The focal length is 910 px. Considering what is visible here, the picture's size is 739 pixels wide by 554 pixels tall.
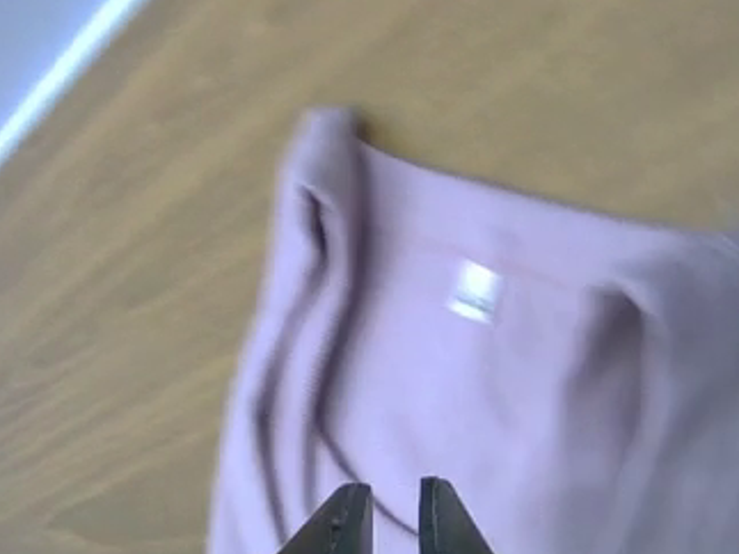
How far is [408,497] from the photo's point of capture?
284 mm

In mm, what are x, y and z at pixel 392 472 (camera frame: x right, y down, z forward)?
(8, 64, 292)

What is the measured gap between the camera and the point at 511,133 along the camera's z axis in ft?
0.89

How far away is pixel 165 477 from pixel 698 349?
277 mm

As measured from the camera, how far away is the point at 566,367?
24.3 cm

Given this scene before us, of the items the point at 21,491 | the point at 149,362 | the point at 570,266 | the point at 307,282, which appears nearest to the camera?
the point at 570,266

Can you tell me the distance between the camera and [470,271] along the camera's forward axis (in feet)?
0.91

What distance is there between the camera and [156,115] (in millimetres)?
464

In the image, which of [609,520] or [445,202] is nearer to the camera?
[609,520]

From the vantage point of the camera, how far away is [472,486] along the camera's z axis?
0.26 metres

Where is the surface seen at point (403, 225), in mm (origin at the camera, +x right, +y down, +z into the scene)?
(12, -16, 300)

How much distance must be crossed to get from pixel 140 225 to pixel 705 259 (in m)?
0.32

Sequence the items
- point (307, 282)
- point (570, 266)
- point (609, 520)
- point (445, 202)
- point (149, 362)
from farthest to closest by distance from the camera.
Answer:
point (149, 362)
point (307, 282)
point (445, 202)
point (570, 266)
point (609, 520)

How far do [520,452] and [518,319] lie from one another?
3.8 centimetres

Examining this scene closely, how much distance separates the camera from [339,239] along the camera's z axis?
31.5 cm

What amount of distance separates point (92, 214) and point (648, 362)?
0.37 m

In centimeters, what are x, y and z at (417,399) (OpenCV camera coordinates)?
(1.5, 3.9, 28.7)

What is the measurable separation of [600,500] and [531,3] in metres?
0.14

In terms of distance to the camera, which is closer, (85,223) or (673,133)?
(673,133)

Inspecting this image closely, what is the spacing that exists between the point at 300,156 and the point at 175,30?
15.5 cm

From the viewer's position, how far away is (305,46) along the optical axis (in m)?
0.36

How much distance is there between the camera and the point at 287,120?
370 millimetres
